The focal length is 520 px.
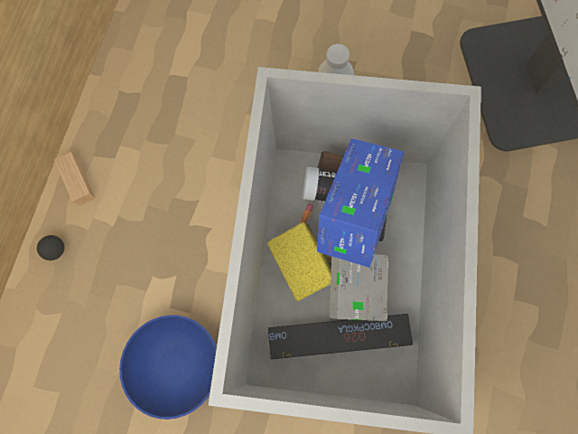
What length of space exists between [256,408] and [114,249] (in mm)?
385

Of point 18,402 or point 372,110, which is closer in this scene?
point 372,110

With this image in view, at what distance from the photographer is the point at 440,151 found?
72.9 centimetres

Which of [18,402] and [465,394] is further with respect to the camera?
[18,402]

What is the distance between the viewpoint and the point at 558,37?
2.383 feet

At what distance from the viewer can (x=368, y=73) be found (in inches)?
33.82

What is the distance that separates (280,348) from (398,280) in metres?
0.199

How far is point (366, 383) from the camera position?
2.390ft

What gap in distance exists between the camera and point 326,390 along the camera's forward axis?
728 millimetres

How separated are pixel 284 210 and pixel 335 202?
0.748 feet

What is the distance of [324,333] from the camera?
2.344 feet

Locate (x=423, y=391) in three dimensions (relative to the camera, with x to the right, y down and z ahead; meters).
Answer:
(0.174, 0.227, 0.681)

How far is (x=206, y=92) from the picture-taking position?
0.858 metres

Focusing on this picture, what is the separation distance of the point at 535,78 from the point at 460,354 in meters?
0.507

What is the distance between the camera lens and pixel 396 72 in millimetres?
858

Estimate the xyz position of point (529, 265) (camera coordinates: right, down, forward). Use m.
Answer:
(0.353, 0.071, 0.769)

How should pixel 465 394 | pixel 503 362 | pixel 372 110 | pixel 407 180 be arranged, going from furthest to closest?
pixel 407 180 > pixel 503 362 > pixel 372 110 > pixel 465 394
